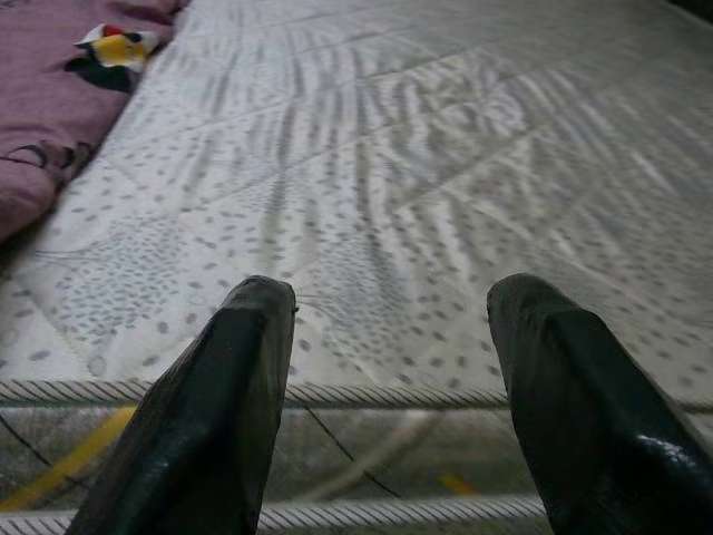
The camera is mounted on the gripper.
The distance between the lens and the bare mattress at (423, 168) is 0.42m.
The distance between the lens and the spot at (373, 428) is 0.24m.
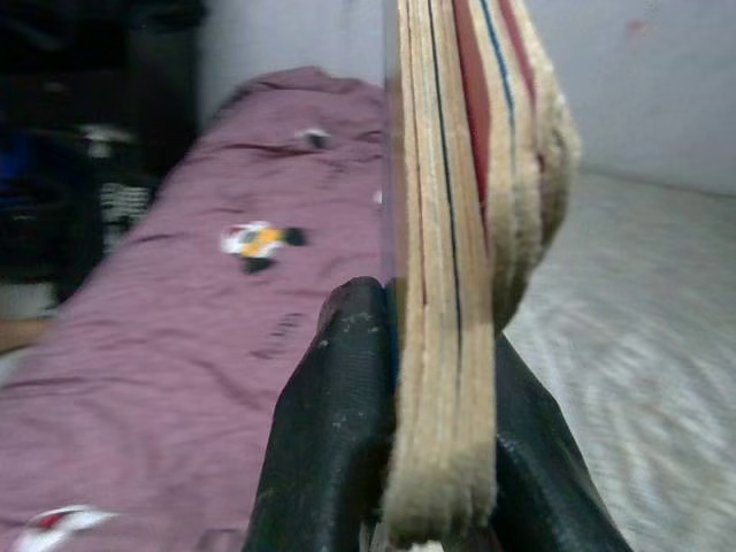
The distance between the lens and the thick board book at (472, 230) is 0.07m.
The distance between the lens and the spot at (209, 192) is 0.87m.
